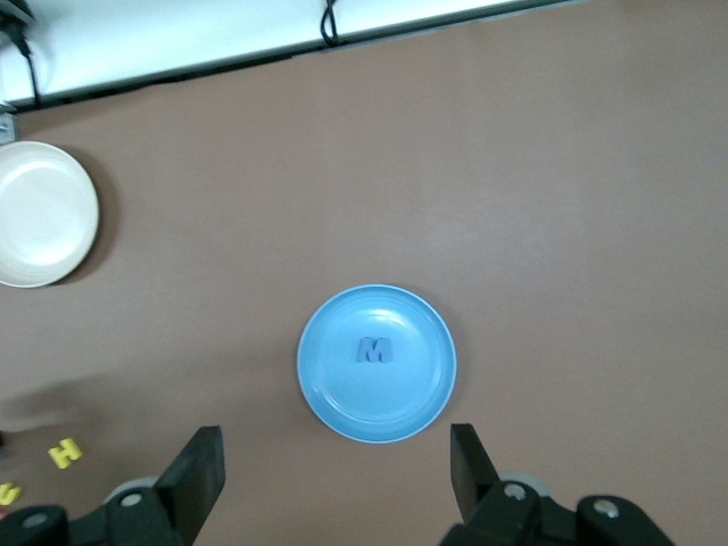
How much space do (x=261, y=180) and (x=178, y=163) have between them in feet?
0.393

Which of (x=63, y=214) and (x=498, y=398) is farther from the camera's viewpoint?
(x=63, y=214)

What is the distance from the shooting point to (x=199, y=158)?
596mm

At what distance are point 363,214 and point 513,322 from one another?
237 millimetres

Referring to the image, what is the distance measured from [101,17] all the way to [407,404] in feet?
2.229

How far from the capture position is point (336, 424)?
1.817 feet

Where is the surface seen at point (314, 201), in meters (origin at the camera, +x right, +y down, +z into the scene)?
(-0.069, -0.097, 0.583)

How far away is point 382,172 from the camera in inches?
22.71

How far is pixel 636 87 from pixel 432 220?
30.6 cm

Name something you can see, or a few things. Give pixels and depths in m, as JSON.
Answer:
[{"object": "blue plate", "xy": [342, 399], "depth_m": 0.564}]

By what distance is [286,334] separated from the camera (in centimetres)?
58.1

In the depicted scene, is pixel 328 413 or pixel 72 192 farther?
pixel 72 192

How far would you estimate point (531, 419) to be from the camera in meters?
0.553

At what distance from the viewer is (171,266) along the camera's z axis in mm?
596

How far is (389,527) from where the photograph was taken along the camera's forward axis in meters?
0.565

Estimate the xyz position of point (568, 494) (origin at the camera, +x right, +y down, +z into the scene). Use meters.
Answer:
(0.253, 0.276, 0.548)

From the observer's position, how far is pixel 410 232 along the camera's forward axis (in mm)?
572
